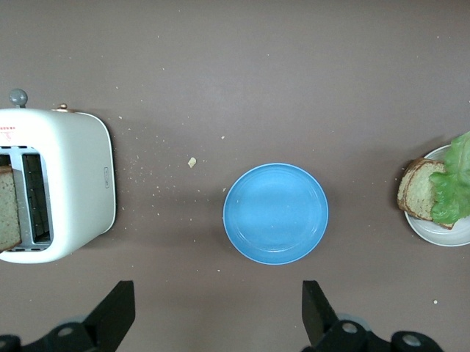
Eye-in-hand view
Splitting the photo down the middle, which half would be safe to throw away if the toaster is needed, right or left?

right

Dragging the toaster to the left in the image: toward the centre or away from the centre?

away from the centre

